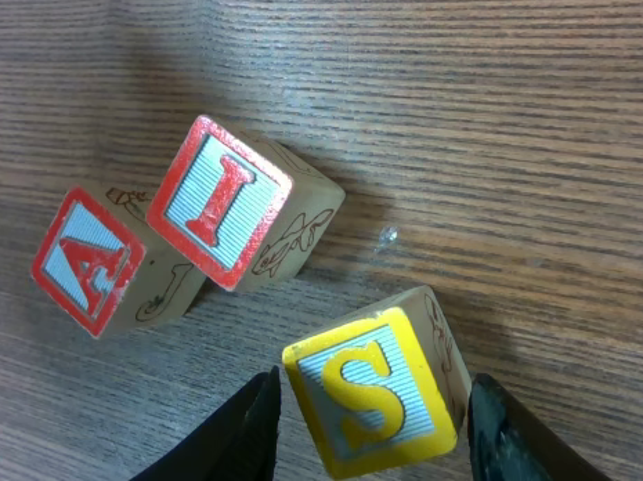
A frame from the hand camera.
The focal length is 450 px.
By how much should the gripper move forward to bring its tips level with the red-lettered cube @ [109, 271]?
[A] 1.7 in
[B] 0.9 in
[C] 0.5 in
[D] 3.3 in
B
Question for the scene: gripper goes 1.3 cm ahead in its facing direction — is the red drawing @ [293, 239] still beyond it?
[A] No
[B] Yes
B
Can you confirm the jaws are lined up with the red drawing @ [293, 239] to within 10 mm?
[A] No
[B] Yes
A
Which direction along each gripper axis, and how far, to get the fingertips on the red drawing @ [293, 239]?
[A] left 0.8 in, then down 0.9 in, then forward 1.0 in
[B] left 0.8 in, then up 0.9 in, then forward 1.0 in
B
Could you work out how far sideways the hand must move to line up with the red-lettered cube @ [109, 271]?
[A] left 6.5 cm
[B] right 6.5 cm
A
